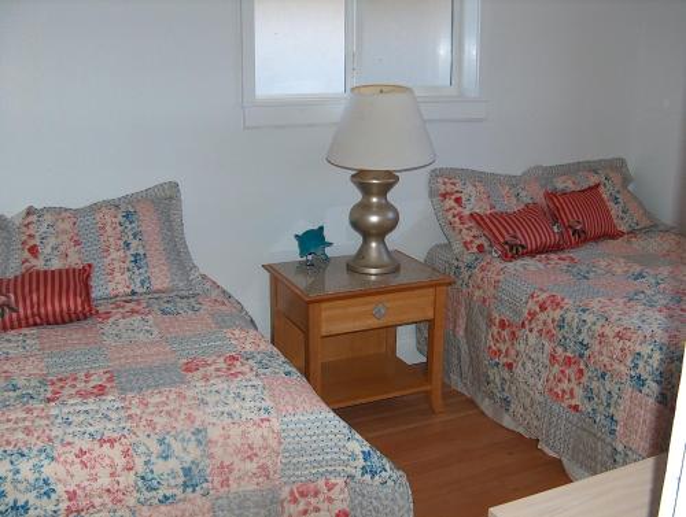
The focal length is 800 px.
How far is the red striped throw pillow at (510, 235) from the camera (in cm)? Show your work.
Endpoints: (471, 214), (561, 247)
Real size ≈ 38.3 cm
Size in pixels = sqrt((561 - 471)^2 + (247 - 214)^2) = 96 px
Depth = focal length * real size / size in pixels = 800 * 38.3 / 96 = 319.2 cm
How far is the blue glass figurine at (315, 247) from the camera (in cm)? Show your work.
Endpoints: (311, 228), (322, 262)
Real size ≈ 13.6 cm
Size in pixels = sqrt((322 - 311)^2 + (262 - 228)^2) = 36 px
Depth = focal length * real size / size in pixels = 800 * 13.6 / 36 = 302.2 cm
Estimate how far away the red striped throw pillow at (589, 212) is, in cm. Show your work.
Endpoints: (545, 194), (621, 235)
Real size ≈ 36.2 cm
Size in pixels = sqrt((621 - 545)^2 + (235 - 194)^2) = 86 px
Depth = focal length * real size / size in pixels = 800 * 36.2 / 86 = 336.7 cm
